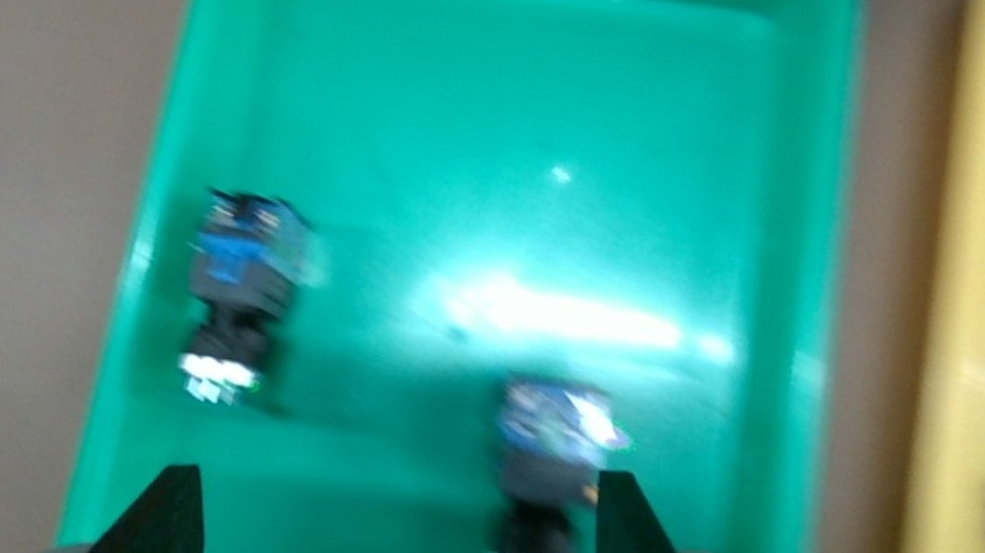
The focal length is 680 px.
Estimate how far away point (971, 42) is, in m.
0.23
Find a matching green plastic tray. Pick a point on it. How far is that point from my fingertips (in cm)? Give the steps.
Where the fingertips would meet: pixel (406, 487), depth ≈ 16.4 cm
Matching green plastic tray: pixel (553, 129), depth ≈ 26.9 cm
Forward = object depth − fingertip depth = 26.9 − 16.4 = 10.5 cm
Right of the fingertips ≈ 5.2 cm
Down from the fingertips ≈ -10.4 cm
Total distance = √(forward² + right² + down²) = √(10.5² + 5.2² + (-10.4)²) = 15.7 cm
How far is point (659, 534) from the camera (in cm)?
11.9
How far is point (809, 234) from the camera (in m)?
0.23
